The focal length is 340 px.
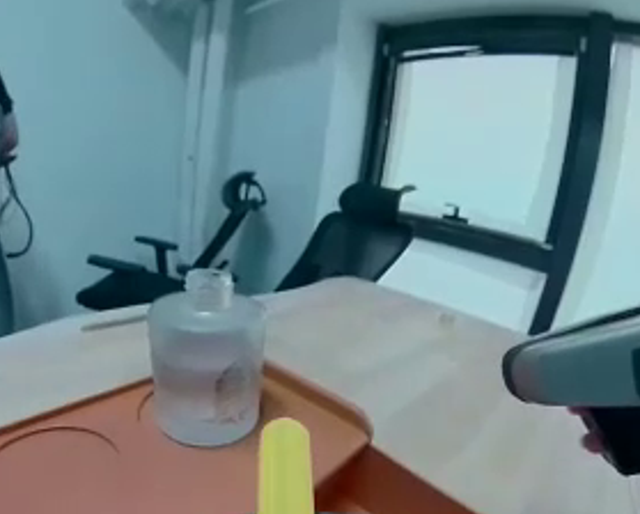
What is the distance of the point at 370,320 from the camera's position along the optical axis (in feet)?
2.133

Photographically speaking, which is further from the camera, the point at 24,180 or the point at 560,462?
the point at 24,180

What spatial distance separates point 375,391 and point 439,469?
5.11 inches

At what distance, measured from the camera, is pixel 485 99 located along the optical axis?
1366mm

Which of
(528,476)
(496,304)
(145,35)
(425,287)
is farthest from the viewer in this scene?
(145,35)

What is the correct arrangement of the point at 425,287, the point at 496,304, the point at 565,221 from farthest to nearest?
the point at 425,287 > the point at 496,304 > the point at 565,221

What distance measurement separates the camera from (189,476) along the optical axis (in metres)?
0.141

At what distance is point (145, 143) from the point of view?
6.140ft

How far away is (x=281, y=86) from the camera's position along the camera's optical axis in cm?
163.5

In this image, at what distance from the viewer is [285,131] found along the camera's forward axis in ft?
5.326

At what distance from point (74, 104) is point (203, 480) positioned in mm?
2054

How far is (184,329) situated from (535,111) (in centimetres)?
152.1

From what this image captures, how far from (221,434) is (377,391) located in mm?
266

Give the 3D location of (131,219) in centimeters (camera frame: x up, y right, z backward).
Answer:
(25.8, -106.9, -186.5)

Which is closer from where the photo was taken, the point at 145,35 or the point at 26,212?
the point at 26,212

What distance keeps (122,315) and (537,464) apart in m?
0.598

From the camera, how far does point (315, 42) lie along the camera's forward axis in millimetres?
1500

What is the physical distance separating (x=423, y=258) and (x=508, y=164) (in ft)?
1.670

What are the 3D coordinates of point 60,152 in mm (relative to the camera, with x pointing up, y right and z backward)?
(605, -1284, -1521)

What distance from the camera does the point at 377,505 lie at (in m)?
0.193

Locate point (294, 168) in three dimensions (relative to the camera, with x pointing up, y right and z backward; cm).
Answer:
(40.0, -10.8, -159.4)

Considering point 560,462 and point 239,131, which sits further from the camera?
point 239,131

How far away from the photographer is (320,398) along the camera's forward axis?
0.732 ft
